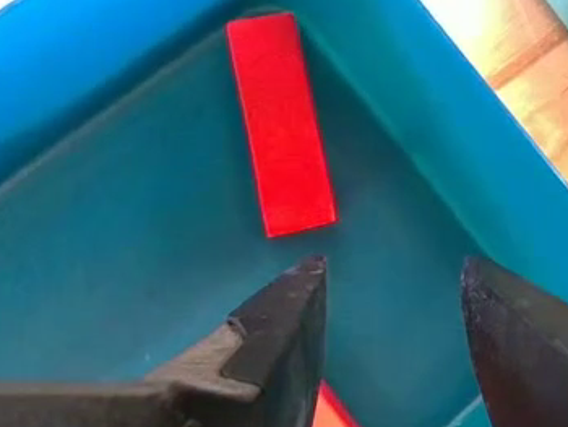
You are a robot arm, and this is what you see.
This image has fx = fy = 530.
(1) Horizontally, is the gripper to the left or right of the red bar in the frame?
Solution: Right
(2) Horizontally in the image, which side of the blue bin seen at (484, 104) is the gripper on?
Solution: Left
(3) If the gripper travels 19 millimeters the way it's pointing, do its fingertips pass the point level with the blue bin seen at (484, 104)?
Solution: No
